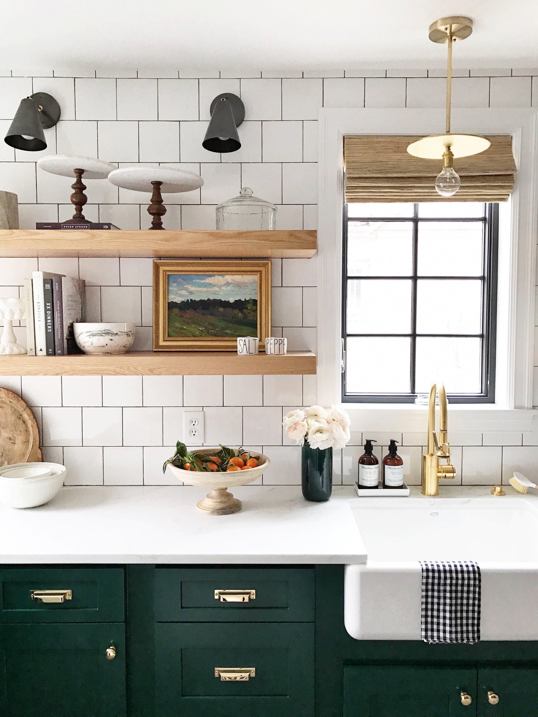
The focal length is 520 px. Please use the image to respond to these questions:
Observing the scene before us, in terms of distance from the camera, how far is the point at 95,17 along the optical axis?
5.09 ft

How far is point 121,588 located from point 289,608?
1.57ft

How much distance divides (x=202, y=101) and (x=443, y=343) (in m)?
1.31

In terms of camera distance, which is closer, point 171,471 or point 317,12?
point 317,12

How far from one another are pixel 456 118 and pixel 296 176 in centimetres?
62

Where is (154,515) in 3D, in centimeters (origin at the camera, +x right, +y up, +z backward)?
(-38, -52, -171)

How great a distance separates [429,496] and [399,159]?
123cm

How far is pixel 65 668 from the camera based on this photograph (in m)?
1.46

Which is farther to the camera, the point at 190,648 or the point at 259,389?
the point at 259,389

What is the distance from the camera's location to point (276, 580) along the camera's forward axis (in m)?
1.45

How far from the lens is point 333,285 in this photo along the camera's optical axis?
195cm

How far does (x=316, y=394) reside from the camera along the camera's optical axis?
1.99 meters

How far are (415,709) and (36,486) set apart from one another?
1328mm

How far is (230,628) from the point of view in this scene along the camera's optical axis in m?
1.45

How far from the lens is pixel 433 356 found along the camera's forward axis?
6.86 ft

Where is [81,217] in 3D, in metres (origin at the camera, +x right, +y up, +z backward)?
(-0.63, 0.48, -1.75)

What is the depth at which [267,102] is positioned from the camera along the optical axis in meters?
1.92

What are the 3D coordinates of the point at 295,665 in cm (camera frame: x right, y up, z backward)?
(7, -87, -146)

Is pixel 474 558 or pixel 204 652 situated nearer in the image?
pixel 204 652

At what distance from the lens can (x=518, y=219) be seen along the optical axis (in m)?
1.93

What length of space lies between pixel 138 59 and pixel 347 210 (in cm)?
92
